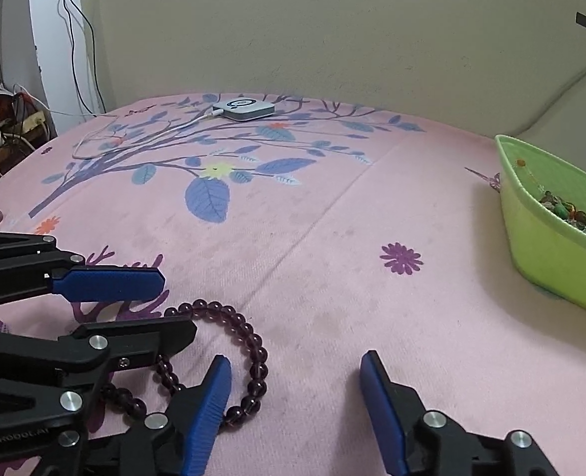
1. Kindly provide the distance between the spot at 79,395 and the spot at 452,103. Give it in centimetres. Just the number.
47.7
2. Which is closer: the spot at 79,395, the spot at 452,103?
spot at 79,395
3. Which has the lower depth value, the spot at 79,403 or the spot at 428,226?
spot at 79,403
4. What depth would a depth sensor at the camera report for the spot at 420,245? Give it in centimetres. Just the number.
18.2
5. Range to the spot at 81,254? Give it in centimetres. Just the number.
18.7
